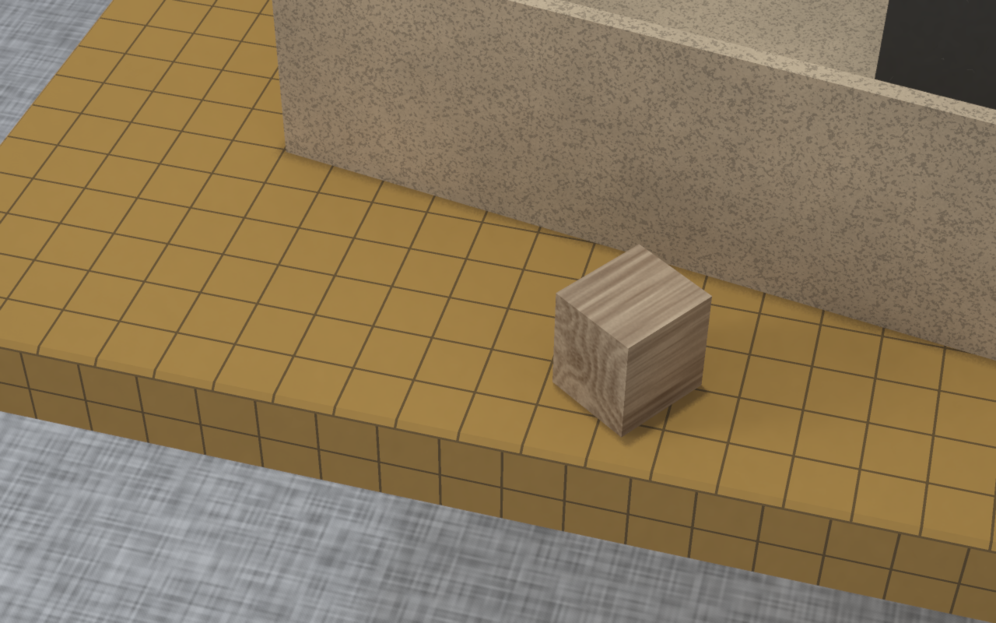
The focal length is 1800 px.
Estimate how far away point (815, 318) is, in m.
0.500
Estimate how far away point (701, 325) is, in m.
0.463
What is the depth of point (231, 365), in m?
0.485
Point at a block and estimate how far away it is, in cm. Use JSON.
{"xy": [630, 339], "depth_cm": 44.7}
